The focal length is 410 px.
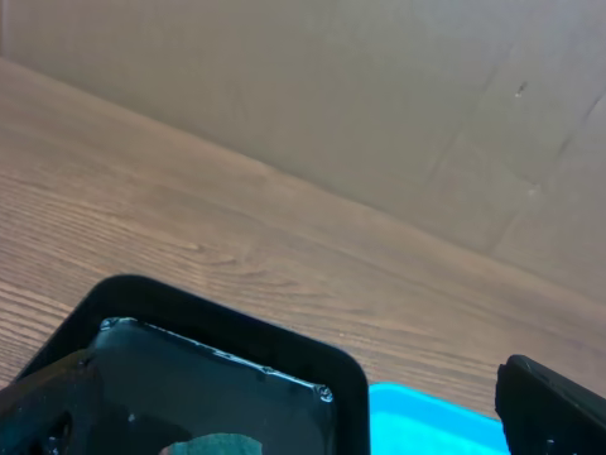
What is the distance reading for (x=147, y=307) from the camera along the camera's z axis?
283 mm

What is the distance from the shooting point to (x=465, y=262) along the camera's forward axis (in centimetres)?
59.7

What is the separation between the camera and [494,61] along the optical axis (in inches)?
20.91

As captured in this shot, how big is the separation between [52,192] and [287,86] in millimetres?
331

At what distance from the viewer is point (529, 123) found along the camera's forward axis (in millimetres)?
562

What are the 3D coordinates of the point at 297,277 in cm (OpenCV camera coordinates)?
(-0.6, 5.0, 41.2)

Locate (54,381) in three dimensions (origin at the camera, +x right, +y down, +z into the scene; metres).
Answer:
(-0.048, 0.029, 0.078)

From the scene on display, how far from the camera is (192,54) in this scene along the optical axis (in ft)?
1.863

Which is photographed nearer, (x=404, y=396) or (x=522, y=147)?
(x=404, y=396)

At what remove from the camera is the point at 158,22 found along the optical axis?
55.5 cm

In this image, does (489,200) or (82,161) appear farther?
(489,200)

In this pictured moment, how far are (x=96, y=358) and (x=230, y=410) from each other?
91 millimetres

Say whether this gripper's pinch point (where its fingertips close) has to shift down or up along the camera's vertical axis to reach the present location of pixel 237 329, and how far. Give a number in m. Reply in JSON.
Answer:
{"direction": "down", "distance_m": 0.036}

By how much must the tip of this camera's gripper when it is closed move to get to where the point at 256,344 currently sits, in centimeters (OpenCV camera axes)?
(-3.1, 4.8, 19.1)

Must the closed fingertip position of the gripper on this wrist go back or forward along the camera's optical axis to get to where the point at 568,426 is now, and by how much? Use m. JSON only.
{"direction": "back", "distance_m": 0.024}

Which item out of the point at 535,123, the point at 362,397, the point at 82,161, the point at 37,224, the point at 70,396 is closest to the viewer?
the point at 70,396

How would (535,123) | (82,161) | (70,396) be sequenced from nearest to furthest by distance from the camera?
(70,396)
(82,161)
(535,123)

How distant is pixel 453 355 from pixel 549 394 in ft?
1.170

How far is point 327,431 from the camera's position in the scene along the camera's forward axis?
0.901 ft

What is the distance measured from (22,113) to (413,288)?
50.1cm

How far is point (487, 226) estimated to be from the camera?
0.635 meters

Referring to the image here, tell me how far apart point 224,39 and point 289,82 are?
105 millimetres

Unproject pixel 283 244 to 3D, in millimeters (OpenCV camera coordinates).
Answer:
(-21, 19, 453)

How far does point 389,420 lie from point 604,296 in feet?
1.862

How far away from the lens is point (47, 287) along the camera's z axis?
0.290 meters

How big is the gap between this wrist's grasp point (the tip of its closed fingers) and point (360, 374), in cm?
19.4
